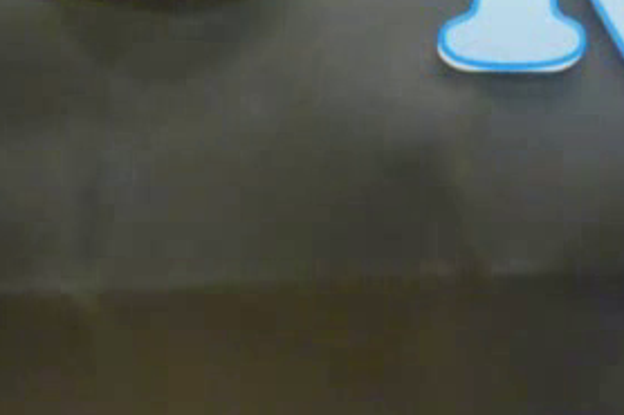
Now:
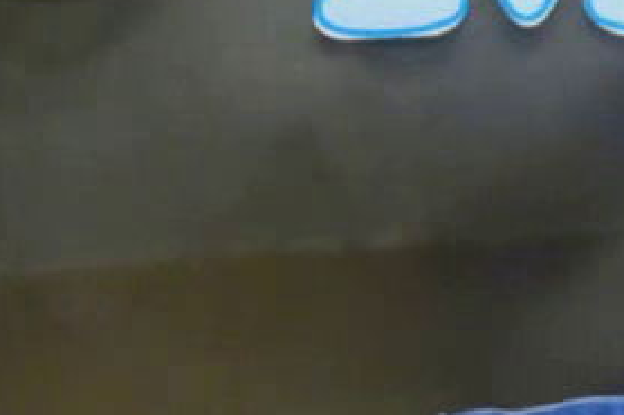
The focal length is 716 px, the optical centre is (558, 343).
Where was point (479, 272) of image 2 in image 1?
[591, 301]
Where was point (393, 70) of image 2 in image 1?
[511, 102]
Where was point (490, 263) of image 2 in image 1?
[602, 292]
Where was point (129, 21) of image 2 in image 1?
[240, 37]
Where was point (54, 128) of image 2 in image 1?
[158, 141]
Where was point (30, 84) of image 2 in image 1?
[131, 94]
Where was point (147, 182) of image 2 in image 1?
[258, 201]
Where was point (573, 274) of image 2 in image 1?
out of view
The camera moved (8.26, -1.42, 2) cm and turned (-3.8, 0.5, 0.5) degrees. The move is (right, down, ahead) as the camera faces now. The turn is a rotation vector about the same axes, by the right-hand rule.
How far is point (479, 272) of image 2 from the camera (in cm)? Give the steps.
Same point in image 1: (591, 301)
Lens distortion: too large to triangulate
Depth ≈ 55.4 cm
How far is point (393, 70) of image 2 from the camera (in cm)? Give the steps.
Same point in image 1: (511, 102)
Lens distortion: too large to triangulate
Depth ≈ 50.4 cm
